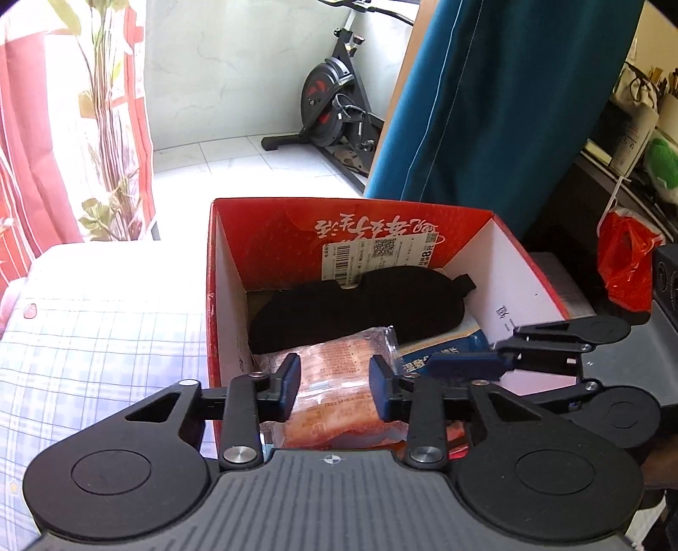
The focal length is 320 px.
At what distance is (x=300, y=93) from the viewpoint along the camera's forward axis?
5.405ft

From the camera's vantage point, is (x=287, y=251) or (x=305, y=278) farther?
(x=305, y=278)

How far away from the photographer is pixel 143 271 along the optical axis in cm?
33.6

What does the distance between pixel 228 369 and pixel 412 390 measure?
11.4 cm

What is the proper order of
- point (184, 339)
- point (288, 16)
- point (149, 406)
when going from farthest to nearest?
point (288, 16), point (184, 339), point (149, 406)

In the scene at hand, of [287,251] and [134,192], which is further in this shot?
[134,192]

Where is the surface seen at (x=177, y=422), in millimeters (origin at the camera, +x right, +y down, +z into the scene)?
(-39, 35, 68)

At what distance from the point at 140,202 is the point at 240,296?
2.066 feet

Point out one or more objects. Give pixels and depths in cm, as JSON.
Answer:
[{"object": "orange snack packet", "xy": [339, 382], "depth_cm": 21.4}, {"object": "red cardboard box", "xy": [271, 246], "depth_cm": 28.9}]

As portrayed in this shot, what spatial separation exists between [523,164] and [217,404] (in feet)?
1.571

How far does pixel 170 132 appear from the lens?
1472 mm

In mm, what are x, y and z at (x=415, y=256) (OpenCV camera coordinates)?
(92, -34, 347)

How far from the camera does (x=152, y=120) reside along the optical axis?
1.363 meters

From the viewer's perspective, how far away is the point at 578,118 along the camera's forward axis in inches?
11.68

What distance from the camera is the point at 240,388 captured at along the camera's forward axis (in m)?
0.092

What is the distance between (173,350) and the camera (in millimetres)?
281

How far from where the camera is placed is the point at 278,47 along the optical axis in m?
1.378

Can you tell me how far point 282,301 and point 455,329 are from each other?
0.565 ft
